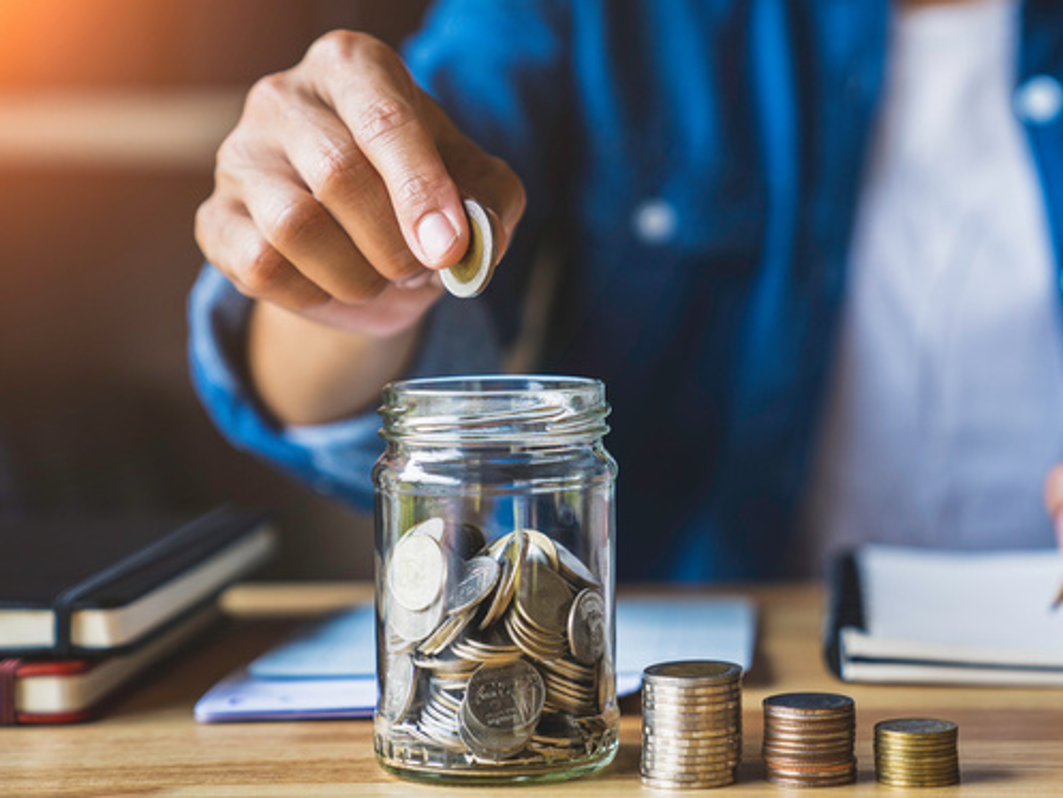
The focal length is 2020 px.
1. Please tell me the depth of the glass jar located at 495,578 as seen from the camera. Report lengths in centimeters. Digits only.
54.7
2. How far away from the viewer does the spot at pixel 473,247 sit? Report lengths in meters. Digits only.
0.593
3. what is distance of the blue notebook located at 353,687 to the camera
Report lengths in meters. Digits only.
0.642
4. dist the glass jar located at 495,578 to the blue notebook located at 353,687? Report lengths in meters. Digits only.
0.119
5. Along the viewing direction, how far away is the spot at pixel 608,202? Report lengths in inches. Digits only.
40.3
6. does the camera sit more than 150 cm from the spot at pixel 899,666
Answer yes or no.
No
